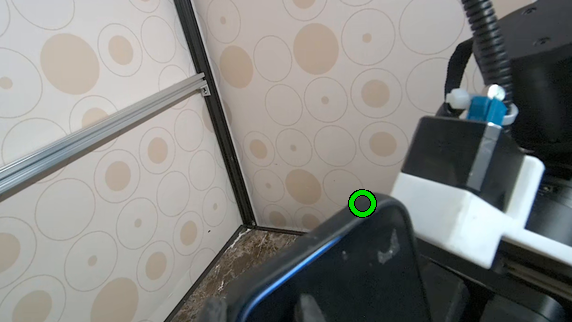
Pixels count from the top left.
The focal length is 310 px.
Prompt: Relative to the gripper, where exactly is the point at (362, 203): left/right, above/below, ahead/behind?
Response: 3.8 cm to the right, 1.8 cm up, 2.7 cm forward.

